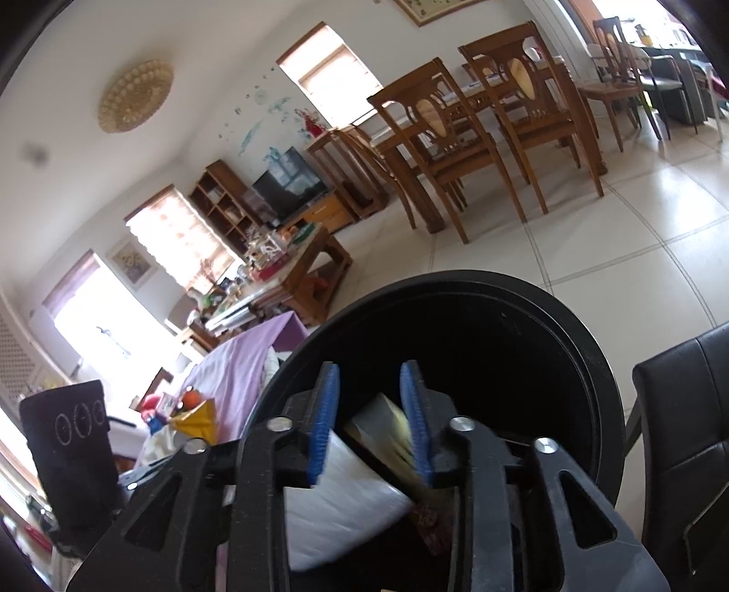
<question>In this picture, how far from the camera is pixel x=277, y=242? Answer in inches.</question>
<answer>approx. 90.3 inches</answer>
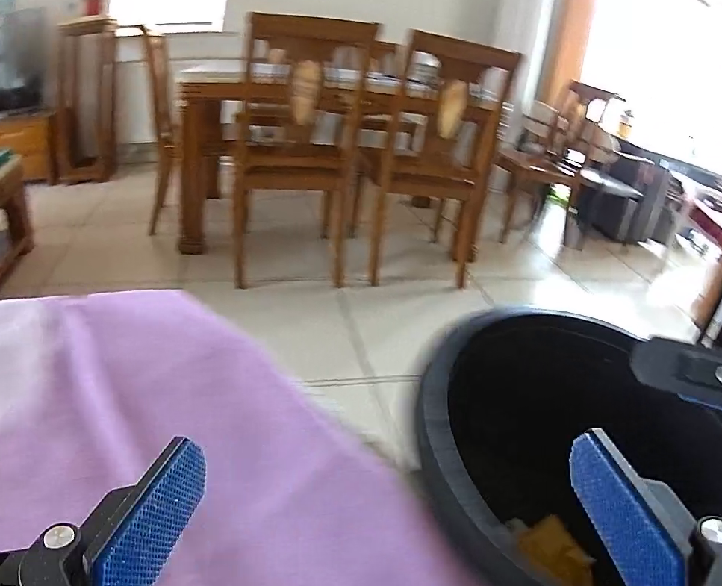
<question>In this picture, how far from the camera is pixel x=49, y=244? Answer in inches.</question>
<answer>approx. 78.1 inches</answer>
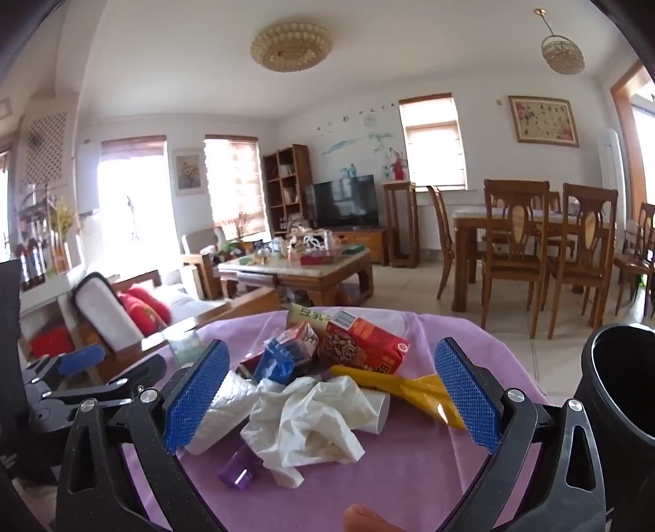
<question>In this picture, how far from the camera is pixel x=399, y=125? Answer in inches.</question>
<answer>approx. 133.6 inches</answer>
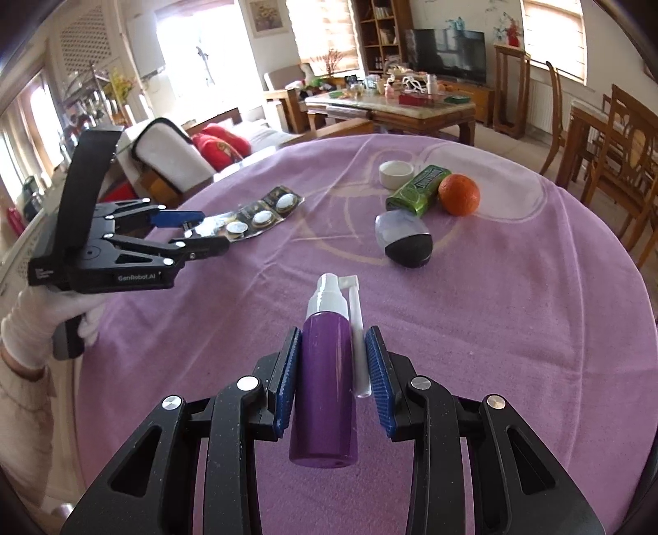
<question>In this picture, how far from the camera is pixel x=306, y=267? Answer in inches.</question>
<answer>approx. 8.4 inches</answer>
